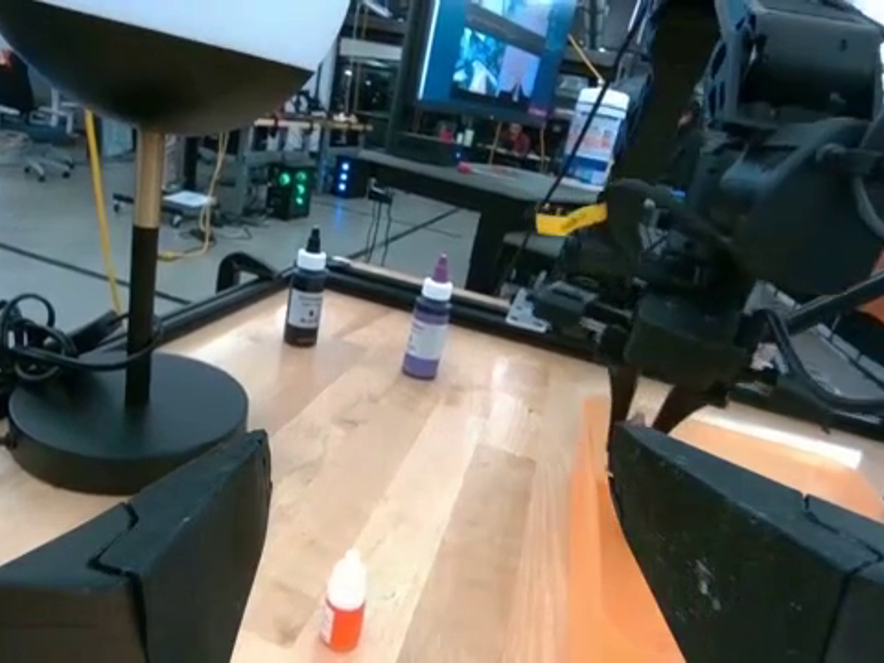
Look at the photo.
To reach the orange bottle near (345,601), the hand has to go left.
Measured along the approach axis, the fingertips are short of the orange bottle near (345,601) by 0.12 metres.
In the end effector frame, the vertical misalignment between the approach axis and the orange bottle near (345,601) is 0.15 metres down.
